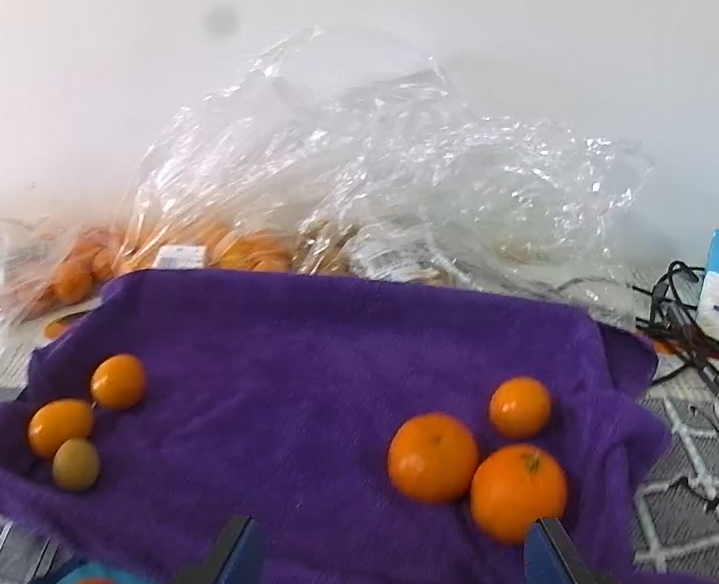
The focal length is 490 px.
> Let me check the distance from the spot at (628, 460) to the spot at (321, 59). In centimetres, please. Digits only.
38.5
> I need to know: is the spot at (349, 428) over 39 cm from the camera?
nope
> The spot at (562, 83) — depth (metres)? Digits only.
0.387
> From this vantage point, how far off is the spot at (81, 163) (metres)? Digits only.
0.460
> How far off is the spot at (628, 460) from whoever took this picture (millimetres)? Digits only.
184
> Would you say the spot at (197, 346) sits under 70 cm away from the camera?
yep
